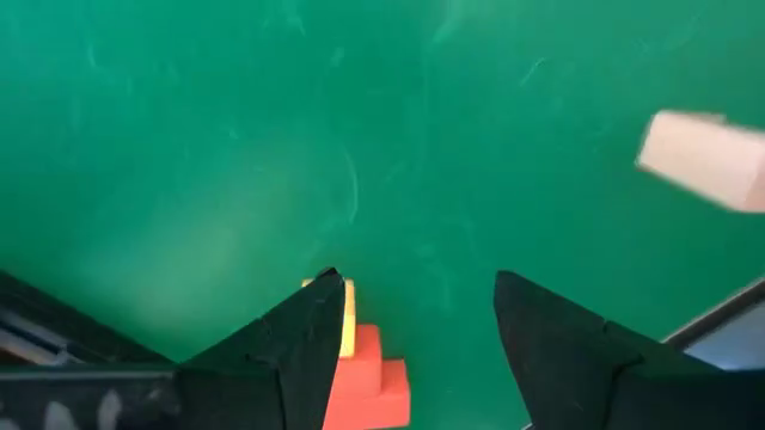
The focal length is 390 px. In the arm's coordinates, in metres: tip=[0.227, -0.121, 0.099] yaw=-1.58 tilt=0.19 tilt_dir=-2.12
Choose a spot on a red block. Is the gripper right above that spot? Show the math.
Red block: at (365, 388)
Where the gripper would land: (367, 153)
Offset right in the image ~ -0.009 m
Offset up in the image ~ -0.169 m
Image right, in the arm's axes = (cos(yaw), sin(yaw)) = (cos(-1.58), sin(-1.58)) = (-0.009, -1.000)
Image up, in the arm's axes = (-sin(yaw), cos(yaw)) = (1.000, -0.009)
Move = offset right * image right + offset up * image up = -0.009 * (-0.009, -1.000) + (-0.169) * (1.000, -0.009) = (-0.169, 0.011) m
New position = tip + move = (0.227, -0.121) + (-0.169, 0.011) = (0.058, -0.110) m
Length of the move = sqrt((-0.169)**2 + 0.011**2) = 0.169 m
Lined up (within 0.02 m)? 0.169 >= 0.02, so no
